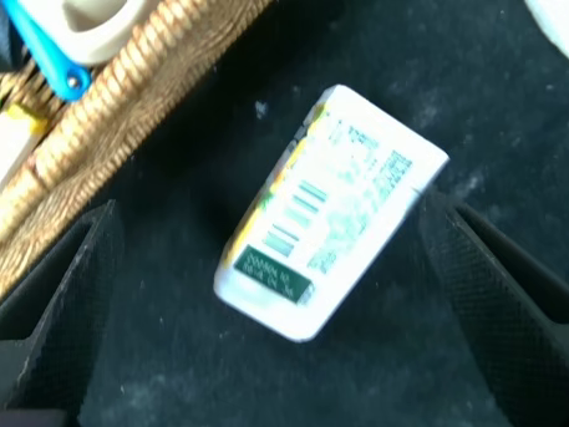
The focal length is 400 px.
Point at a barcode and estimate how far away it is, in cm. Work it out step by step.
Pixel: (294, 218)
Opposite edges: (274, 250), (316, 186)
Apparent size = sqrt((316 - 274)^2 + (250 - 186)^2) = 77 px
True size: about 2.4 cm
Distance = focal length * true size / apparent size = 400 * 2.4 / 77 = 12.5 cm
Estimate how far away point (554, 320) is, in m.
0.074
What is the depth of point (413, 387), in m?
0.180
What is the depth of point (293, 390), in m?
0.185
